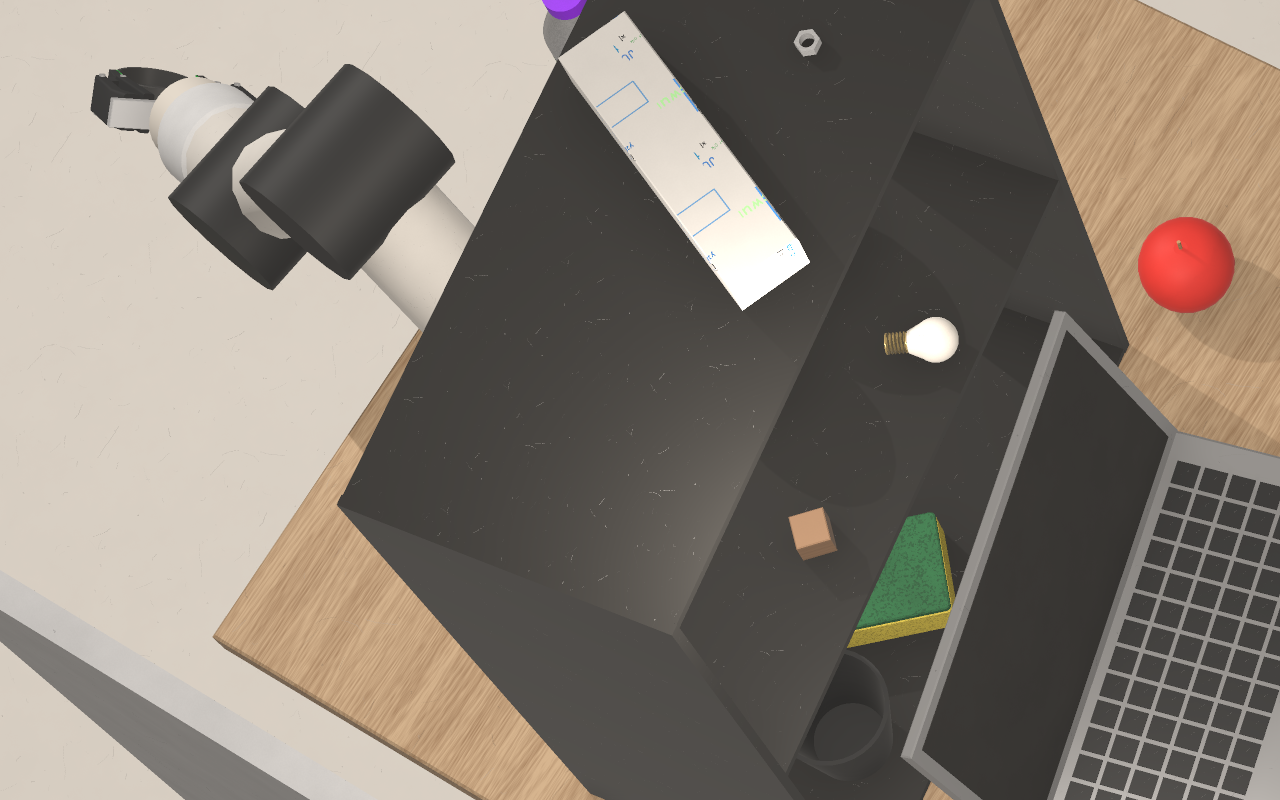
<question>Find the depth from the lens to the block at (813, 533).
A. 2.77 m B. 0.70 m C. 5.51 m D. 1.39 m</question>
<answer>A. 2.77 m</answer>
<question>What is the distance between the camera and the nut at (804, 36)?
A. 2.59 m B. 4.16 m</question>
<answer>A. 2.59 m</answer>
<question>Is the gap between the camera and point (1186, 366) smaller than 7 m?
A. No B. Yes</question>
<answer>B. Yes</answer>
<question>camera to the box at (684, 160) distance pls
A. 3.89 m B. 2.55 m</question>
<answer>B. 2.55 m</answer>
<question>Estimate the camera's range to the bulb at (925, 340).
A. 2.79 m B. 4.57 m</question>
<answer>A. 2.79 m</answer>
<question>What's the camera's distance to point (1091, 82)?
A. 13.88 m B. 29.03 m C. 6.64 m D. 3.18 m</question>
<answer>D. 3.18 m</answer>
